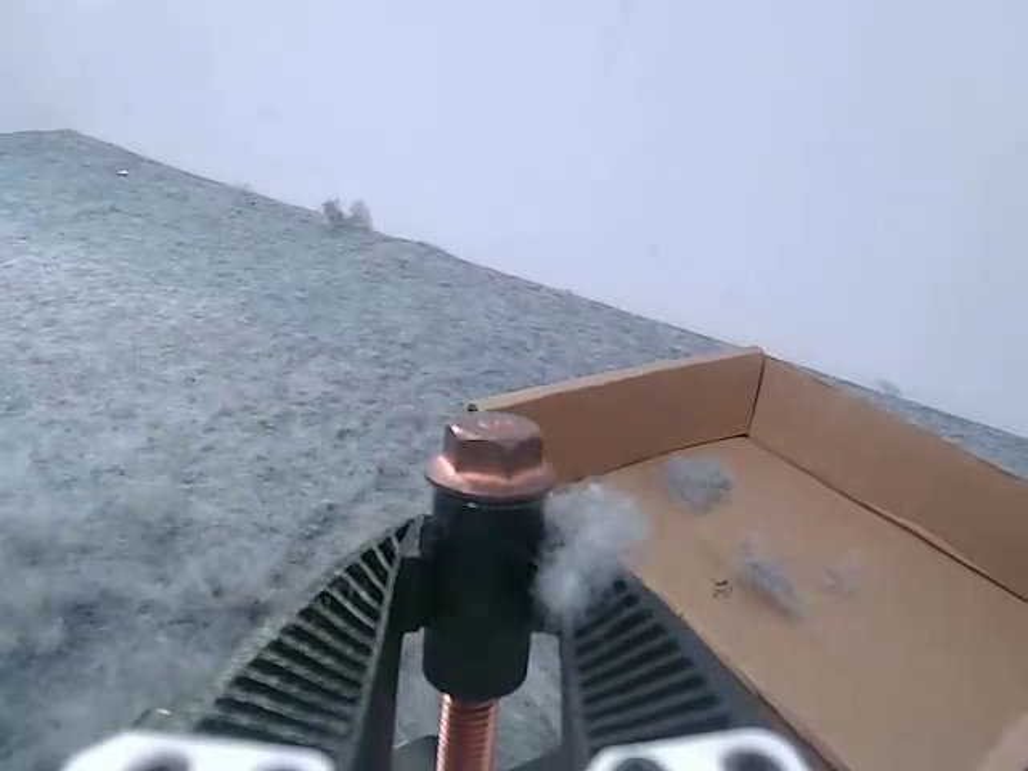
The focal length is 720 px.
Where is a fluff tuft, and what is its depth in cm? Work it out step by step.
Position in the image: (585, 540)
Edge pixels: (542, 549), (623, 560)
Apparent size = sqrt((623 - 542)^2 + (560 - 549)^2) = 82 px
Actual size: about 1.3 cm
Depth = focal length * actual size / apparent size = 720 * 1.3 / 82 = 11.4 cm
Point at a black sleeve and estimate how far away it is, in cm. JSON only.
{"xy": [479, 619], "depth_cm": 11.1}
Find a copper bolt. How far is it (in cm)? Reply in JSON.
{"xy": [490, 453], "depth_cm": 10.6}
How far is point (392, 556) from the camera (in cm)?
10.8
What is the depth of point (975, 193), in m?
0.338
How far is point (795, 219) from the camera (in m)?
0.377
